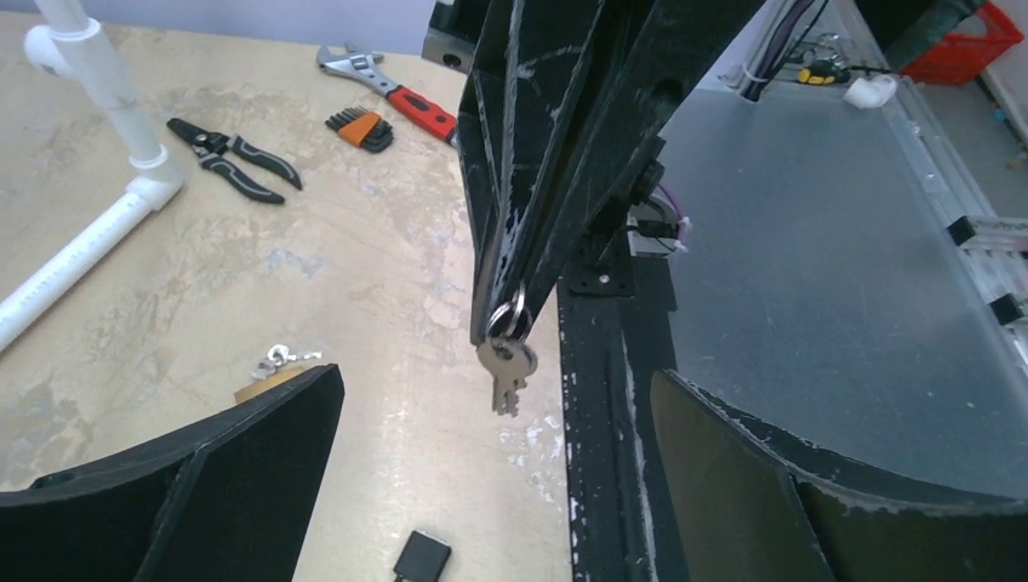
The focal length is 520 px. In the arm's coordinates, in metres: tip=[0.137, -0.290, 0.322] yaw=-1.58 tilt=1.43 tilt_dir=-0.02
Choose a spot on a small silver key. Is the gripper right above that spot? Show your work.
Small silver key: at (507, 370)
Going straight down, the gripper lands at: (494, 380)
Offset right in the picture: about 0.003 m
Offset up in the picture: about -0.001 m
Picture right, in the arm's axes = (cos(yaw), sin(yaw)) = (cos(-1.58), sin(-1.58)) = (-0.009, -1.000)
Picture up, in the arm's axes = (-sin(yaw), cos(yaw)) = (1.000, -0.009)
Move = offset right * picture right + offset up * picture up = 0.003 * (-0.009, -1.000) + (-0.001) * (1.000, -0.009) = (-0.001, -0.003) m
New position = tip + move = (0.137, -0.290) + (-0.001, -0.003) = (0.136, -0.293) m
Length of the move = sqrt((-0.001)^2 + (-0.003)^2) = 0.003 m
Lined up (within 0.02 m)? 0.003 < 0.02, so yes
